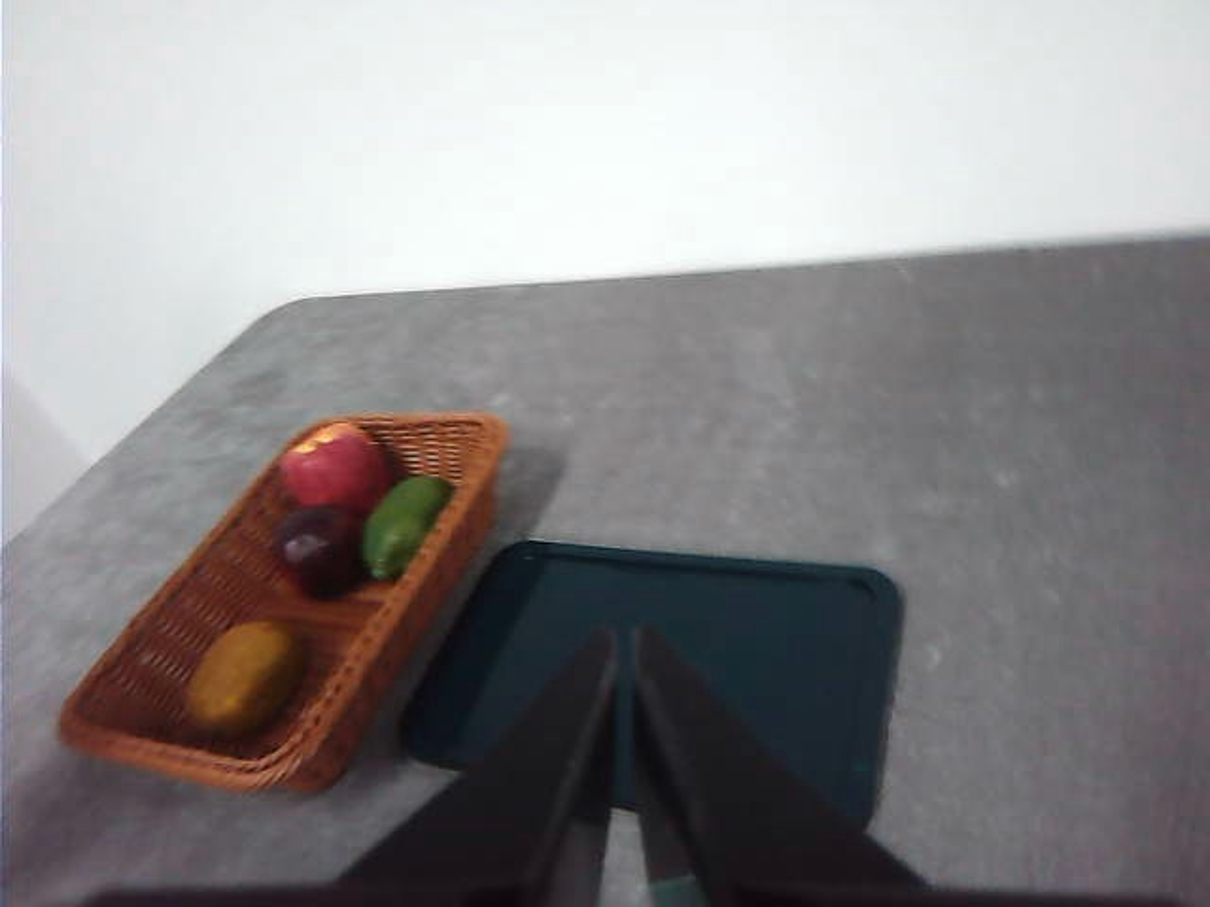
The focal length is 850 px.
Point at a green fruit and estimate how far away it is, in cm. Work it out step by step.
Location: (401, 520)
Opposite edges: (370, 572), (427, 476)
Apparent size = sqrt((427 - 370)^2 + (572 - 476)^2) = 112 px
Actual size: about 7.3 cm
Distance from the camera = focal length * actual size / apparent size = 850 * 7.3 / 112 = 55.4 cm
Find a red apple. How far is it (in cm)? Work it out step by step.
Location: (337, 467)
Opposite edges: (297, 502), (377, 447)
Apparent size = sqrt((377 - 297)^2 + (502 - 447)^2) = 97 px
Actual size: about 6.7 cm
Distance from the camera = focal length * actual size / apparent size = 850 * 6.7 / 97 = 58.7 cm
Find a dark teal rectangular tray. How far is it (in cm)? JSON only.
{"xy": [791, 643], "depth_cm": 47.0}
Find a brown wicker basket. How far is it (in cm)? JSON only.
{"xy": [123, 713], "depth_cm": 52.5}
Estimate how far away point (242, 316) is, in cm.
109.2
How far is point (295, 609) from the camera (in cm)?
59.4
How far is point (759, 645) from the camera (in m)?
0.47
